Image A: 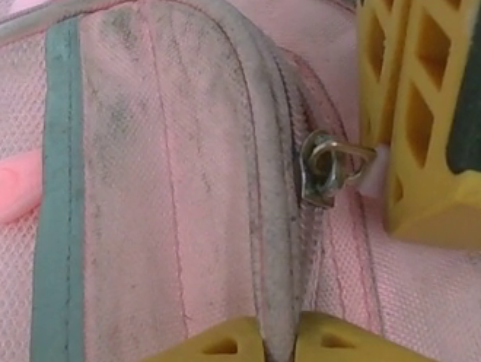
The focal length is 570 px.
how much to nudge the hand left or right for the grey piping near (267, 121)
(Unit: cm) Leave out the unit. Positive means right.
-0.2

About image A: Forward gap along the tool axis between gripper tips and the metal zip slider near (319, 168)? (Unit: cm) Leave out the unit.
1.3

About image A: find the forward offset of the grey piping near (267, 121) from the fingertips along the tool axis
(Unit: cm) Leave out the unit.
1.8

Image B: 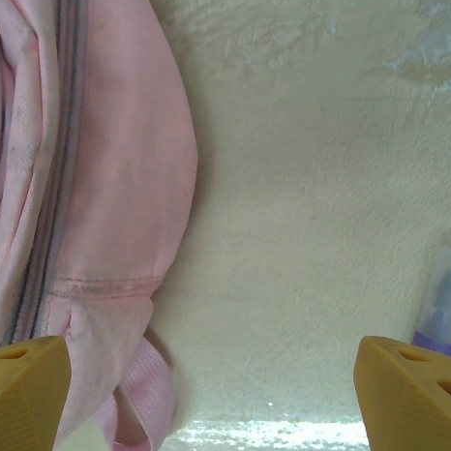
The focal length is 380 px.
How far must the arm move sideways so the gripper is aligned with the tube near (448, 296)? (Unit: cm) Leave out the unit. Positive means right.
9.5

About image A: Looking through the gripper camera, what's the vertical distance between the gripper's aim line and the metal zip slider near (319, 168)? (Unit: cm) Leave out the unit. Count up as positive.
2.5

